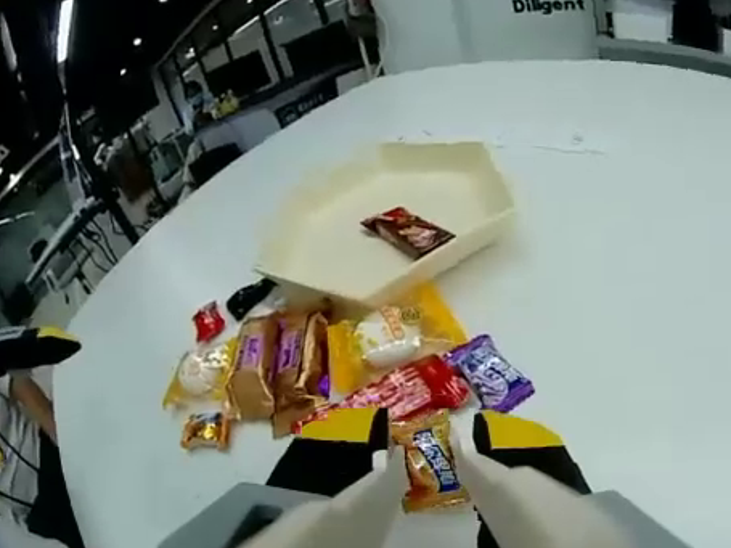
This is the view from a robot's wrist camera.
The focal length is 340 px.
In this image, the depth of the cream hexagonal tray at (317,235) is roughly 30.8 cm.
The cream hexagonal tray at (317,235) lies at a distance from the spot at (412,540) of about 25.4 cm.
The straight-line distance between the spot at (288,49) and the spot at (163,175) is 237.7 cm.
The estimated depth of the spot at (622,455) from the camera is 9.8 cm.
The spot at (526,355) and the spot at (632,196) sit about 17.5 cm from each other.
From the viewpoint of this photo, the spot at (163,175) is 394.4 cm away.
